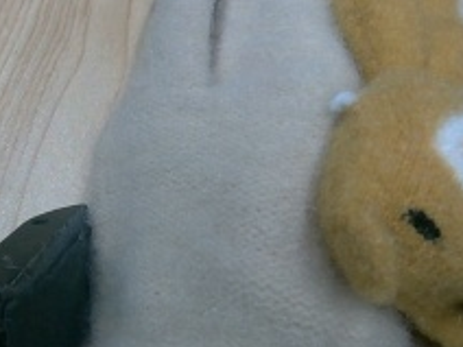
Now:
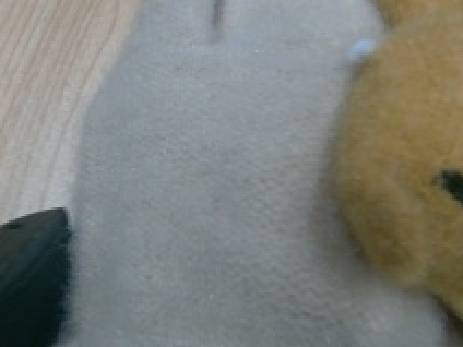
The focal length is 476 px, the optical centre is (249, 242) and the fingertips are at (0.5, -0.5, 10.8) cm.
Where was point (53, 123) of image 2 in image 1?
[25, 148]
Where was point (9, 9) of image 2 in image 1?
out of view
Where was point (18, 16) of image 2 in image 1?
out of view
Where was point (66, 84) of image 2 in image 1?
[37, 112]
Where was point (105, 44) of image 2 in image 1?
[74, 77]
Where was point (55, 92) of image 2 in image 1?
[27, 120]
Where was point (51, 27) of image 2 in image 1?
[22, 59]
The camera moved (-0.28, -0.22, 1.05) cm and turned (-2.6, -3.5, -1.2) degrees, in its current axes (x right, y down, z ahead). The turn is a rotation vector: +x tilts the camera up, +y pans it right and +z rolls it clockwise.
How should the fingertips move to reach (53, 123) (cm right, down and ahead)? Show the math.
Match in image 1: (25, 148)
Lens distortion: small
Corrected for the turn = (25, 148) rotated by (2.6, 3.5, 1.2) degrees = (60, 124)
Shift in x = 60 − 53 = 7 px, too small to triangulate
Depth ≈ 11.5 cm
Right of the camera = (x − centre x) × depth / focal length = (53 − 249) × 11.5 / 476 = -4.7 cm
Down from the camera = (y − centre y) × depth / focal length = (123 − 242) × 11.5 / 476 = -2.9 cm
Offset = (right, down, depth) − fingertips = (-4.7, -2.9, 11.5) − (0.5, -0.5, 10.8) = (-5.2, -2.4, 0.7) cm
Between the fingers? no
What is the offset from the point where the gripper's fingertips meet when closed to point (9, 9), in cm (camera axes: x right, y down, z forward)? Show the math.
Match in image 1: out of view, so can't triangulate
Depth ≈ 12.7 cm
Right of the camera = (x − centre x) × depth / focal length = (9 − 249) × 12.7 / 476 = -6.4 cm
Down from the camera = (y − centre y) × depth / focal length = (9 − 242) × 12.7 / 476 = -6.2 cm
Offset = (right, down, depth) − fingertips = (-6.4, -6.2, 12.7) − (0.5, -0.5, 10.8) = (-6.9, -5.7, 1.9) cm
Between the fingers? no
